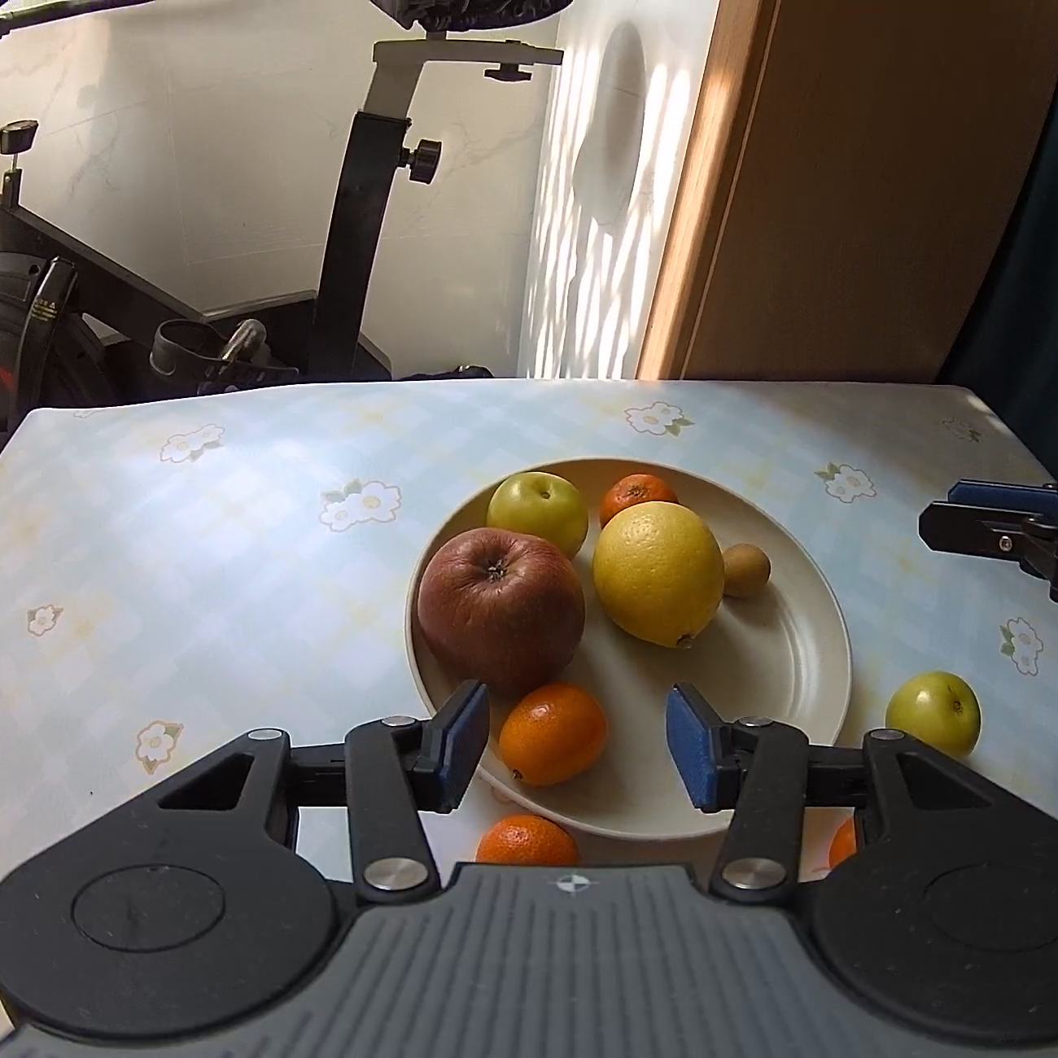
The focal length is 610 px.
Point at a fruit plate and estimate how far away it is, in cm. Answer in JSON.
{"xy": [773, 655], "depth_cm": 27.6}
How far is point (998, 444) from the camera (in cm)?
47.4
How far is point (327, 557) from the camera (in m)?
0.285
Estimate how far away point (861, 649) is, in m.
0.293
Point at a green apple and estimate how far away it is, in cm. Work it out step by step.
Pixel: (543, 504)
Opposite edges: (496, 490), (588, 527)
Size in the image = sqrt((588 - 496)**2 + (527 - 490)**2) = 99 px
Physical size ~ 4.4 cm
Depth = focal length * physical size / size in the image = 610 * 4.4 / 99 = 27.1 cm
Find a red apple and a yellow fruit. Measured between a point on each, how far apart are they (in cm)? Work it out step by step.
Red apple: at (502, 604), depth ~ 21.0 cm
Yellow fruit: at (656, 567), depth ~ 23.8 cm
Gap across the image ~ 5.8 cm
Depth gap = 23.8 - 21.0 = 2.8 cm
Distance = sqrt(gap across the image**2 + depth gap**2) = sqrt(5.8**2 + 2.8**2) = 6.4 cm
